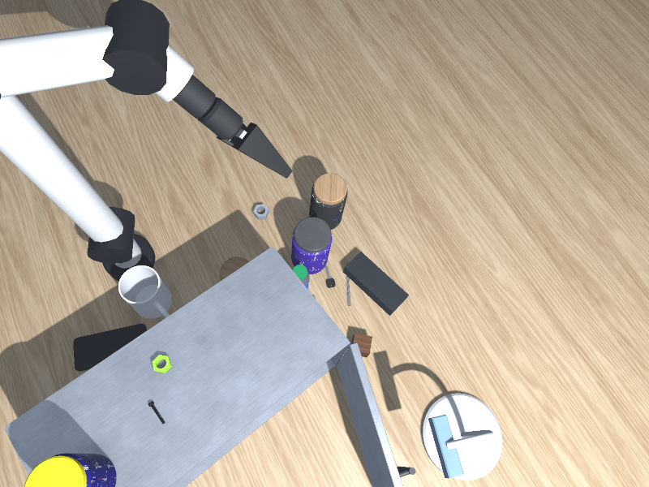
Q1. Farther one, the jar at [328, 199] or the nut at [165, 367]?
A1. the jar

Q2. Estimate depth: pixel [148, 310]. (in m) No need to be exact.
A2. 0.99 m

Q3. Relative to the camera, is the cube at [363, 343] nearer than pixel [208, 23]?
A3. yes

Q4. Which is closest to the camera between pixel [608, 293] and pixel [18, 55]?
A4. pixel [18, 55]

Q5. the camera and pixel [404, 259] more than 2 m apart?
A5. no

